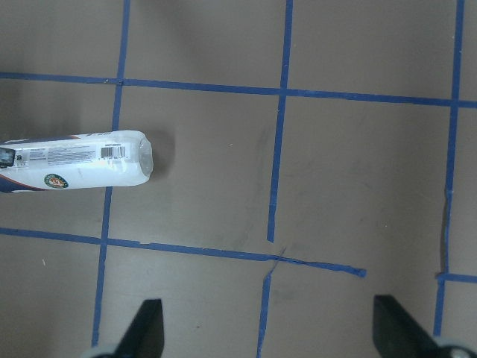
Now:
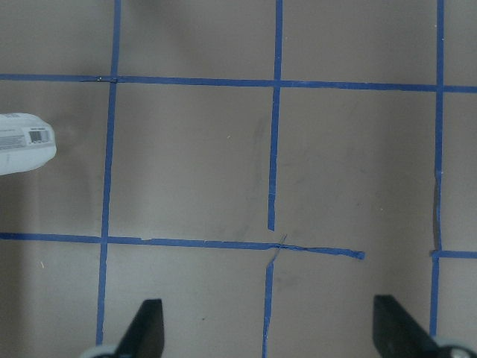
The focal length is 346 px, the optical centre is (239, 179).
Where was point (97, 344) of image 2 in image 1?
[92, 344]
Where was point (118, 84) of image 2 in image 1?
[123, 87]
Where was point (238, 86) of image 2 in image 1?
[244, 94]
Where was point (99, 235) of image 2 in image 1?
[99, 236]
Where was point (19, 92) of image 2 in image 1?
[28, 91]
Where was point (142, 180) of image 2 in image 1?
[143, 184]
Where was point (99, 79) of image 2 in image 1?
[105, 81]
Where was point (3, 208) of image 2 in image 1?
[8, 205]
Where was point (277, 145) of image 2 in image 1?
[281, 155]
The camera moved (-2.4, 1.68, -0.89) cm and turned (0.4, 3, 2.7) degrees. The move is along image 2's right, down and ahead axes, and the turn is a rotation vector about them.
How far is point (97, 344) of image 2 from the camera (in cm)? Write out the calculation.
In image 1: (92, 344)
Lens distortion: small
Corrected for the turn = (92, 344) rotated by (-0.4, -3, -2.7) degrees = (78, 358)
Shift in x = 78 - 97 = -19 px
Pixels from centre = 78 - 239 = -161 px
Depth = (focal length * move right - pixels from centre * move ahead) / shift = (346 * (-2.4) - (-161) * (-0.89)) / (-19) = (-830.4 - 143.29) / (-19) = -973.69 / (-19) = 51.2 cm
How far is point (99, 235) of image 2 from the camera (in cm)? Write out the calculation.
In image 1: (99, 236)
Lens distortion: small
Corrected for the turn = (99, 236) rotated by (-0.4, -3, -2.7) degrees = (80, 247)
Shift in x = 80 - 99 = -19 px
Pixels from centre = 80 - 239 = -159 px
Depth = (focal length * move right - pixels from centre * move ahead) / shift = (346 * (-2.4) - (-159) * (-0.89)) / (-19) = (-830.4 - 141.51) / (-19) = -971.91 / (-19) = 51.2 cm
